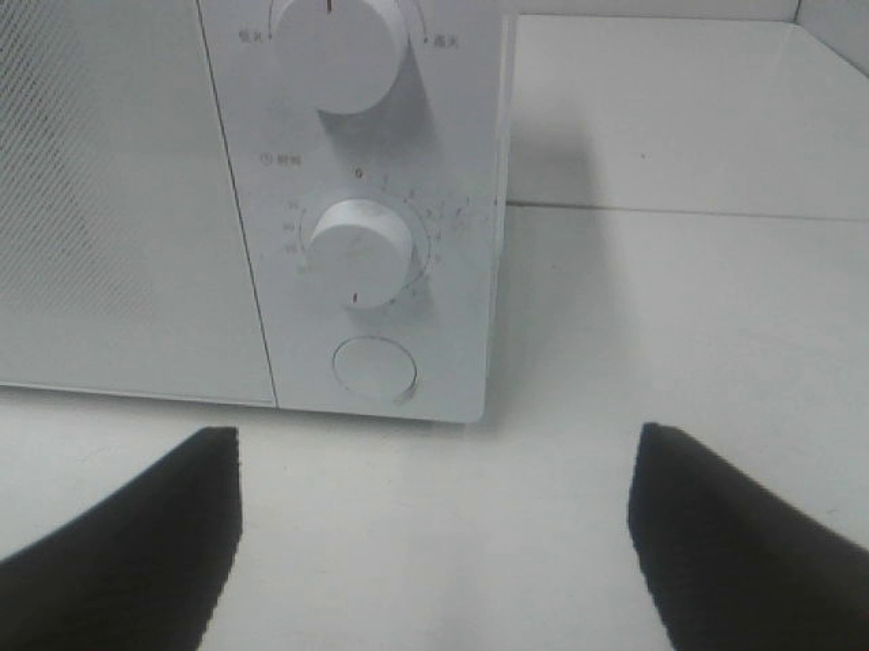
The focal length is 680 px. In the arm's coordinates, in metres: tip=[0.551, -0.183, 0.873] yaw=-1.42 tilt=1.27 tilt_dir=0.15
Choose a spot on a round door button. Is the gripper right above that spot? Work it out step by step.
Round door button: pixel (375, 366)
Where the gripper would land: below the picture
Gap right in the picture ~ -0.019 m
Gap up in the picture ~ 0.132 m
Picture right, in the arm's axes = (cos(yaw), sin(yaw)) = (cos(-1.42), sin(-1.42)) = (0.150, -0.989)
Picture up, in the arm's axes = (-sin(yaw), cos(yaw)) = (0.989, 0.150)
Move = gap right * picture right + gap up * picture up = -0.019 * (0.150, -0.989) + 0.132 * (0.989, 0.150) = (0.128, 0.039) m
Target = tip + move = (0.551, -0.183) + (0.128, 0.039) = (0.679, -0.144) m
Length of the move = sqrt(0.128**2 + 0.039**2) = 0.134 m
Lined up (within 0.02 m)? 0.134 >= 0.02, so no
